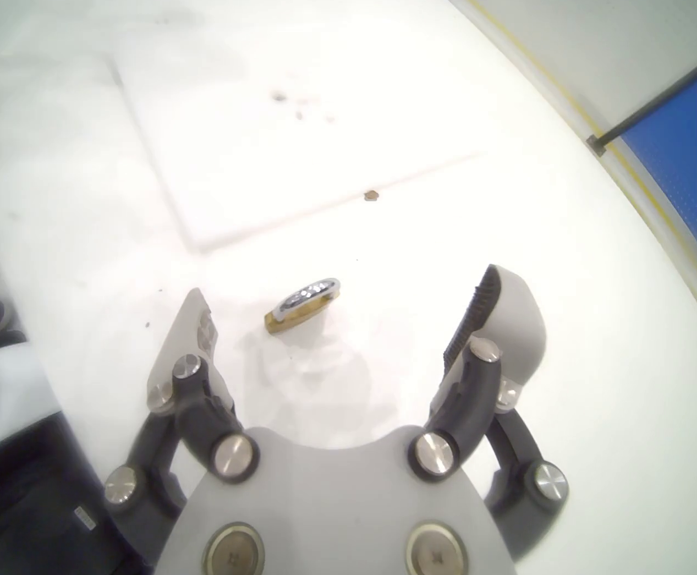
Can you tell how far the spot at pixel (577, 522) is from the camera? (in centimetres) Its depth is about 19.4 cm.
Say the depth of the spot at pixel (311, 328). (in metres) Roughly 0.179 m from the viewpoint.
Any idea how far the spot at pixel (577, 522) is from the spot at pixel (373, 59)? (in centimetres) About 46.9 cm, straight-line.
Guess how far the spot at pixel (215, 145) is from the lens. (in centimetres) 19.3 cm, roughly.
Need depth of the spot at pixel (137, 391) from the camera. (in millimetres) I'd estimate 142 mm.
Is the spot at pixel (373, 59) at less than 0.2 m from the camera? No
